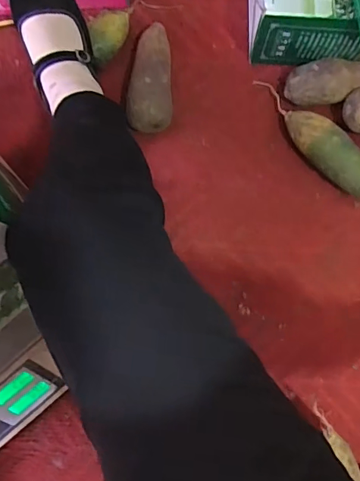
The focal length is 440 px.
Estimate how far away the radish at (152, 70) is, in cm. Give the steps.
Edges: (152, 23), (155, 133)
Physical size ≈ 16.3 cm
Size in pixels = √((155 − 152)² + (133 − 23)²) = 110 px
Depth = focal length × physical size / size in pixels = 440 × 16.3 / 110 = 65.2 cm
